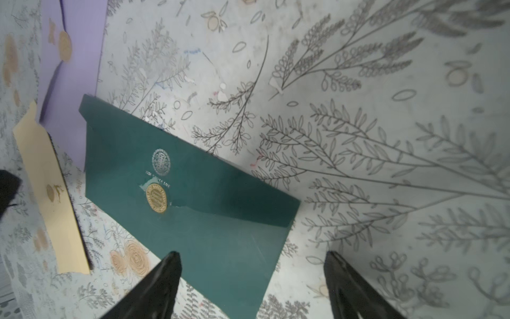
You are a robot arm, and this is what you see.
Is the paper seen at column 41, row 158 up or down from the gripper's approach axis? down
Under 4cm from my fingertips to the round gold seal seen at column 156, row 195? No.
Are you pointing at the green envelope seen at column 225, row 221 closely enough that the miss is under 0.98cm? No.
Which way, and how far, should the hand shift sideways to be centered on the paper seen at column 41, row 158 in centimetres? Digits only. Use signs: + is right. -29.7
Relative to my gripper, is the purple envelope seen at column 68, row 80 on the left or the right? left
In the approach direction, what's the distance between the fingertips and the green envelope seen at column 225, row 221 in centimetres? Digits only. 3.2
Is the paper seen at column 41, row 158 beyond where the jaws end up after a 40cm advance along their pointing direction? No.
